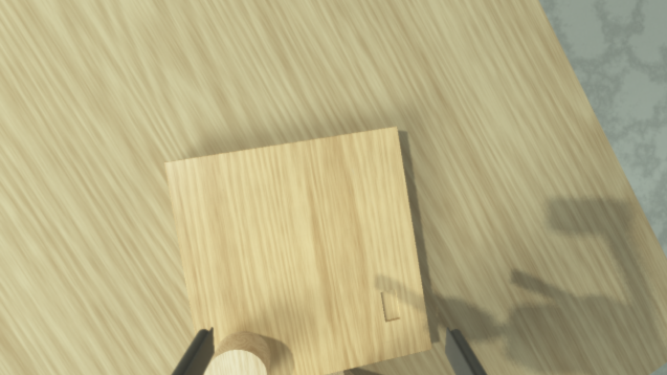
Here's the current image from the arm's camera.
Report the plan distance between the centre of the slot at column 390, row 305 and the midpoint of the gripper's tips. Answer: around 8 centimetres
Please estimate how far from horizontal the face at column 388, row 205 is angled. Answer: around 0°
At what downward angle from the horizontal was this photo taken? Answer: around 83°
